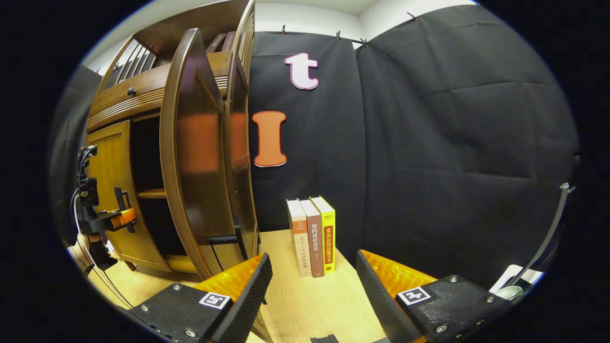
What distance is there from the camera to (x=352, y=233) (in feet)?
3.253

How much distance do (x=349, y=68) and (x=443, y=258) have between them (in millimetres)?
1262

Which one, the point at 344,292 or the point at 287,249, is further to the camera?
the point at 287,249

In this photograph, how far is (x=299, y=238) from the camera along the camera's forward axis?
48.1 centimetres

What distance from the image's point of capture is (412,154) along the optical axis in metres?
0.711

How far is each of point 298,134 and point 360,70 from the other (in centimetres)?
65.0

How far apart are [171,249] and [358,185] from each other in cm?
96.6

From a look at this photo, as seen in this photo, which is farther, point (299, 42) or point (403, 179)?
point (299, 42)

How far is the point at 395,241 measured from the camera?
803 mm

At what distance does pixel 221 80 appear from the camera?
12.33 inches

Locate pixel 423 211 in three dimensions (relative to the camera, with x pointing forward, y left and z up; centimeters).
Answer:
(65.3, -52.4, -20.2)

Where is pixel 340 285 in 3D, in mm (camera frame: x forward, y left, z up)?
(445, -106, -406)

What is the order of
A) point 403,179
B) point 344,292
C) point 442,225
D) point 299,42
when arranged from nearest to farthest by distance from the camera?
1. point 344,292
2. point 442,225
3. point 403,179
4. point 299,42

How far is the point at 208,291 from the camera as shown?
7.3 cm

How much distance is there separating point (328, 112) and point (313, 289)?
910 mm

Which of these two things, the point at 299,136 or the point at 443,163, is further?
the point at 299,136

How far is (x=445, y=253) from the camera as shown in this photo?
50.5 cm

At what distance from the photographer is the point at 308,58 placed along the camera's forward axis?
0.869 meters

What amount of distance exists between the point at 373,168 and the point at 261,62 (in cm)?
92.7

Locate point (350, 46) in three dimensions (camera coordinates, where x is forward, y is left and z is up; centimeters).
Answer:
(91.0, -30.5, 97.1)

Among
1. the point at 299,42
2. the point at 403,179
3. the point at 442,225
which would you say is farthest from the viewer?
the point at 299,42

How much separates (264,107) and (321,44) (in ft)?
2.153

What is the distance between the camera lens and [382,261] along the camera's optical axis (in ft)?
0.360
